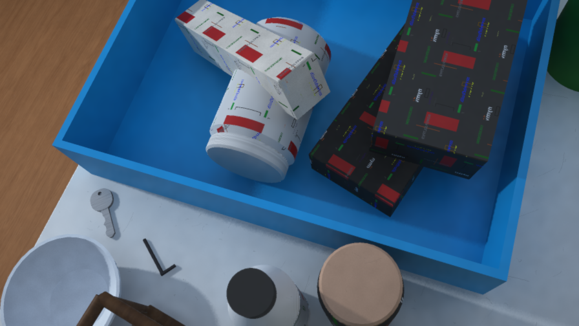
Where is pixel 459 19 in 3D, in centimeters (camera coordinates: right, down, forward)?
(14.2, -12.0, 41.9)

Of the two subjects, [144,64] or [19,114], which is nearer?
[144,64]

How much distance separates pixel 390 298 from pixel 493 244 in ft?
0.408

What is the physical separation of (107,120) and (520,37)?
0.436 m

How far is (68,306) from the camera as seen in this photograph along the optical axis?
47.4cm

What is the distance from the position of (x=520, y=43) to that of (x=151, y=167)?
390 millimetres

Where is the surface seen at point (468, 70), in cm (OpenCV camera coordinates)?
(14.5, -7.4, 40.6)

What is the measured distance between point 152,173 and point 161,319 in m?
0.132

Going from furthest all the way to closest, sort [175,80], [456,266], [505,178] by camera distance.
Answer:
[175,80] > [505,178] > [456,266]

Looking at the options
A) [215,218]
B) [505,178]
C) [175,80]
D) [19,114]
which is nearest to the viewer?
[505,178]

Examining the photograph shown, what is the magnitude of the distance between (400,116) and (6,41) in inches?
61.91

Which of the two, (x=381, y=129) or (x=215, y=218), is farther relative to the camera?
(x=215, y=218)

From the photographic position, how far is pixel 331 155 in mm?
459

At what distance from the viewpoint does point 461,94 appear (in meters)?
0.401

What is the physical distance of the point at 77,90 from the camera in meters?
1.480

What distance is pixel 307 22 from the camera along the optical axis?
563mm

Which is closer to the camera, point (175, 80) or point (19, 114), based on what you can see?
point (175, 80)

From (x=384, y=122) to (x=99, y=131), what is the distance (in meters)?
0.290

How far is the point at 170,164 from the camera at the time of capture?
1.699 feet

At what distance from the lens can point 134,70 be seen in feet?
1.778

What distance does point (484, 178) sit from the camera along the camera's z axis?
472 millimetres

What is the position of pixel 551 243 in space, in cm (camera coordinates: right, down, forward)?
(23.2, 7.1, 44.6)

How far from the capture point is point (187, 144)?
524 mm
